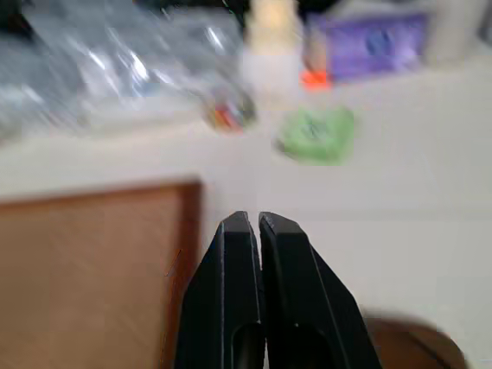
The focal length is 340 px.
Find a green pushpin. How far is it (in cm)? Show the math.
Pixel: (320, 138)
Edges: (284, 127), (350, 138)
Span in pixels = √((350 - 284)² + (138 - 127)²) = 67 px
Actual span ≈ 6.5 cm
Distance = focal length × actual span / span in pixels = 340 × 6.5 / 67 = 33.0 cm
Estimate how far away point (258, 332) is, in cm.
6.1
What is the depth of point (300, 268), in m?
0.070
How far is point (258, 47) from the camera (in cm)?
44.5
